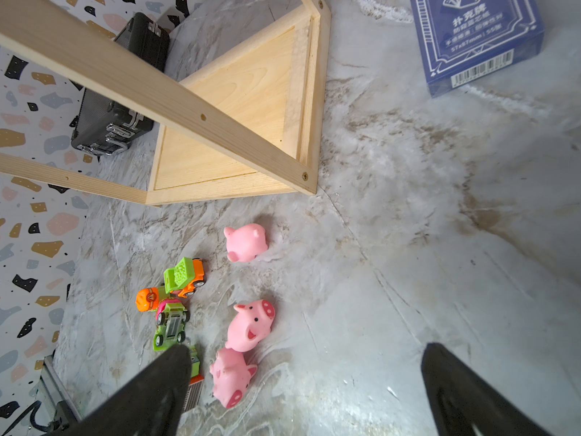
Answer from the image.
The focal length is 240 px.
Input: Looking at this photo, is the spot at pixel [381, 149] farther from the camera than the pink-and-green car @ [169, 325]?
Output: no
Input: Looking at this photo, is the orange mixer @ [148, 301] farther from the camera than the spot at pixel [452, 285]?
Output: yes
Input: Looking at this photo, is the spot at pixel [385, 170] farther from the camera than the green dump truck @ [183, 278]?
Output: no
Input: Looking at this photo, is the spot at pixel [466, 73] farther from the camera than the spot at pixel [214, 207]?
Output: no
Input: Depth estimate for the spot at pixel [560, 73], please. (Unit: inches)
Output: 5.0 inches
